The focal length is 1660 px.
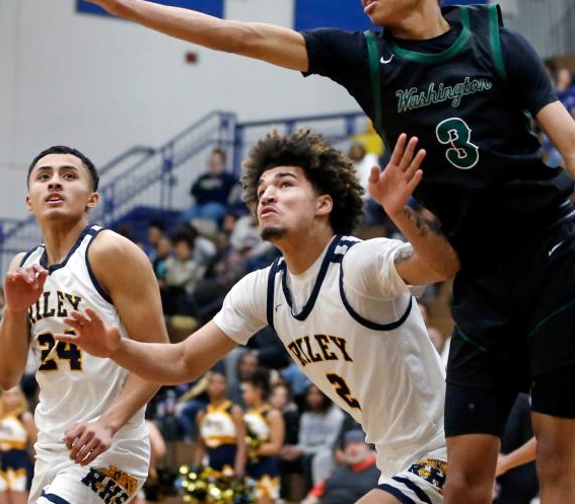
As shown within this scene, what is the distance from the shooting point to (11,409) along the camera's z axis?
641 inches

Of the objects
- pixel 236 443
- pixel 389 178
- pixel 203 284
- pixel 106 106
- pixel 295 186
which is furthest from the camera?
pixel 106 106

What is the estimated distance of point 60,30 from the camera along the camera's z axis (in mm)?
24676

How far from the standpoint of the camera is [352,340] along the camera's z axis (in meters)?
5.71

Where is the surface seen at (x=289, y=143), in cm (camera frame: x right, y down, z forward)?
(1, -39, 599)

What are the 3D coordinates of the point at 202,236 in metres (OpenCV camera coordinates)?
(-1.10, -0.20, 21.48)

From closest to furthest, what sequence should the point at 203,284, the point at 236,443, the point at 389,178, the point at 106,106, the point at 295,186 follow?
the point at 389,178 < the point at 295,186 < the point at 236,443 < the point at 203,284 < the point at 106,106

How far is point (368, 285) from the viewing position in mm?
5661

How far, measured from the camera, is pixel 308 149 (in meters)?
5.97

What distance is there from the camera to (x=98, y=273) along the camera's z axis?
6.41m

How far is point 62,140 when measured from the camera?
24.4 meters

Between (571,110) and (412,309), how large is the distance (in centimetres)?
1446

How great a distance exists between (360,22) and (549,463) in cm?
2257

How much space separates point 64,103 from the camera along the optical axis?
24691 millimetres

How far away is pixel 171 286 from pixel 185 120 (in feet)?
21.1

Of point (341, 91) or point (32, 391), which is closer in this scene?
point (32, 391)

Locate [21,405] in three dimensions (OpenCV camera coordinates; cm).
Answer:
(-259, 150, 1632)

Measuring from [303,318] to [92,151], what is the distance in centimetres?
1930

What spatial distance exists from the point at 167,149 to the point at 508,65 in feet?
66.5

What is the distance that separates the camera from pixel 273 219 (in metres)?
5.83

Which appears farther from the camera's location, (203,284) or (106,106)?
(106,106)

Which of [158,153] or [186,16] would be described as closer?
[186,16]

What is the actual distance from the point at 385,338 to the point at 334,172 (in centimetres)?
66
